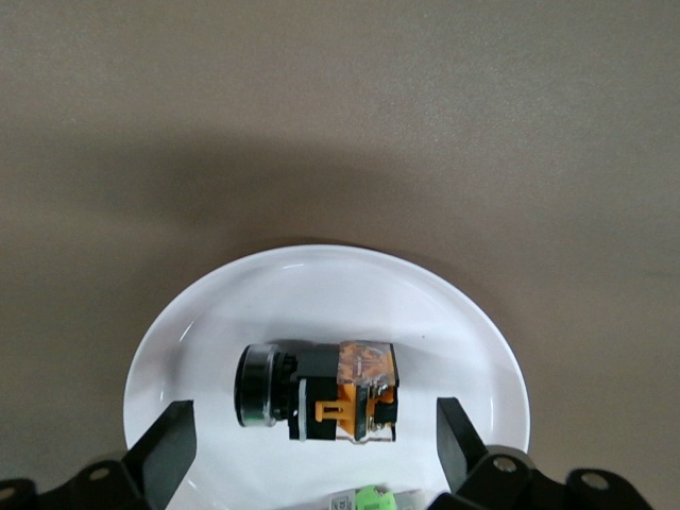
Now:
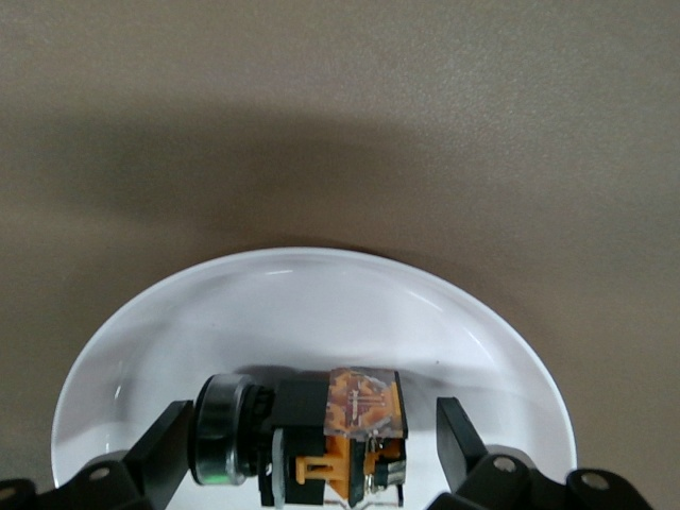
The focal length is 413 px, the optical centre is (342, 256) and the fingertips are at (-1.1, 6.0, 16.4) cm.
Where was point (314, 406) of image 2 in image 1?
[329, 365]
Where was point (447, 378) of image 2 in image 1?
[431, 350]
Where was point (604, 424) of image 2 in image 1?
[554, 389]
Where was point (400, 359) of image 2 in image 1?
[393, 334]
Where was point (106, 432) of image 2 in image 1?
[161, 390]
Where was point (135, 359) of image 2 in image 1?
[186, 335]
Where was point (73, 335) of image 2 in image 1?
[137, 316]
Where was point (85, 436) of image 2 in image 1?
[147, 393]
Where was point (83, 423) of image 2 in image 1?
[146, 382]
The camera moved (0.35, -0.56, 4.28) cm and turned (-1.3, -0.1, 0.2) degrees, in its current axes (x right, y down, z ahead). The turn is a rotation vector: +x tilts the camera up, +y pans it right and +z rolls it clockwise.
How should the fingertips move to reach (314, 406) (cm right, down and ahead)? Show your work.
Same point in image 1: (329, 365)
Lens distortion: small
Corrected for the turn = (329, 365) rotated by (1.3, 0.1, -0.2) degrees = (330, 355)
Parallax in y = 355 − 406 = -51 px
Pixels from centre = 355 − 256 = 99 px
Depth = (focal length × move down − pixels from centre × move ahead) ÷ parallax = (413 × (-0.56) − 99 × 4.28) ÷ (-51) = (-231.28 − 423.72) ÷ (-51) = -655 ÷ (-51) = 12.8 cm
Right of the camera = (x − centre x) × depth ÷ focal length = (314 − 342) × 12.8 ÷ 413 = -0.9 cm
Down from the camera = (y − centre y) × depth ÷ focal length = (406 − 256) × 12.8 ÷ 413 = 4.6 cm
Offset = (right, down, depth) − fingertips = (-0.9, 4.6, 12.8) − (-1.1, 6.0, 16.4) = (0.2, -1.4, -3.6) cm
Would the fingertips close on that exact spot? maybe
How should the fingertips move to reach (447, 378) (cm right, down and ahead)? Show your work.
Same point in image 1: (431, 350)
Lens distortion: small
Corrected for the turn = (431, 350) rotated by (1.3, 0.1, -0.2) degrees = (432, 340)
Parallax in y = 340 − 378 = -38 px
Pixels from centre = 340 − 256 = 84 px
Depth = (focal length × move down − pixels from centre × move ahead) ÷ parallax = (413 × (-0.56) − 84 × 4.28) ÷ (-38) = (-231.28 − 359.52) ÷ (-38) = -590.8 ÷ (-38) = 15.5 cm
Right of the camera = (x − centre x) × depth ÷ focal length = (447 − 342) × 15.5 ÷ 413 = 3.9 cm
Down from the camera = (y − centre y) × depth ÷ focal length = (378 − 256) × 15.5 ÷ 413 = 4.6 cm
Offset = (right, down, depth) − fingertips = (3.9, 4.6, 15.5) − (-1.1, 6.0, 16.4) = (5.0, -1.4, -0.9) cm
Would the fingertips close on that exact spot? no
